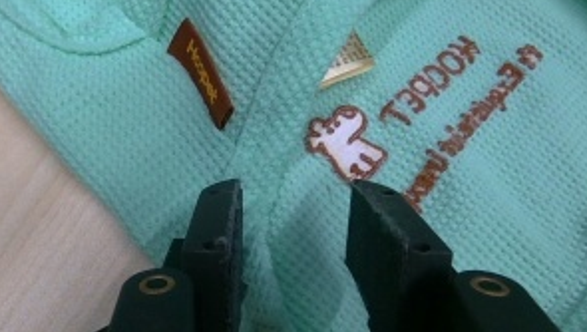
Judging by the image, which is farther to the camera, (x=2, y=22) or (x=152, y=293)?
(x=2, y=22)

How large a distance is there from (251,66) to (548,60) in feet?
0.30

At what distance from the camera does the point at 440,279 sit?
72 millimetres

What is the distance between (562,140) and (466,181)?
0.117ft

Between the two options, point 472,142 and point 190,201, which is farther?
point 472,142

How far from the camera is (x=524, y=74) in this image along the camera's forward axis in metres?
0.14

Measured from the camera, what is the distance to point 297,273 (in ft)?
0.32

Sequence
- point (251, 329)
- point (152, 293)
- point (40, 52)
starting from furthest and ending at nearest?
point (40, 52) → point (251, 329) → point (152, 293)

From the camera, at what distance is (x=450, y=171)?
11.4 cm

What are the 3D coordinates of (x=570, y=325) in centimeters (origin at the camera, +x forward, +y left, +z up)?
(10.4, -6.5, -3.7)

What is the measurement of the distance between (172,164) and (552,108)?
10.9cm

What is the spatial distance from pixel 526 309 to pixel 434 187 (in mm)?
49

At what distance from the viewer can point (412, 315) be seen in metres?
0.07

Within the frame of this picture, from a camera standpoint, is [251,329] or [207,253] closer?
[207,253]

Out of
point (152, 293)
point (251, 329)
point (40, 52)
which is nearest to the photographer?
point (152, 293)

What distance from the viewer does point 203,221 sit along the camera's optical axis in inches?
3.02

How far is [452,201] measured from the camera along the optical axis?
11.0 cm

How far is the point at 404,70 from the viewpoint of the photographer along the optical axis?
0.13 meters

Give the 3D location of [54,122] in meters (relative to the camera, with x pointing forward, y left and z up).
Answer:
(0.118, 0.068, 0.013)

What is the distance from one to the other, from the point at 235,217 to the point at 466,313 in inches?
1.67

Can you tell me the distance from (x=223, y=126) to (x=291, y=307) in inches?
1.81

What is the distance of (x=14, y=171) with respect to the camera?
0.383 feet

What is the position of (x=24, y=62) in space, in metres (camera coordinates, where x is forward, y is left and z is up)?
(0.114, 0.074, 0.029)
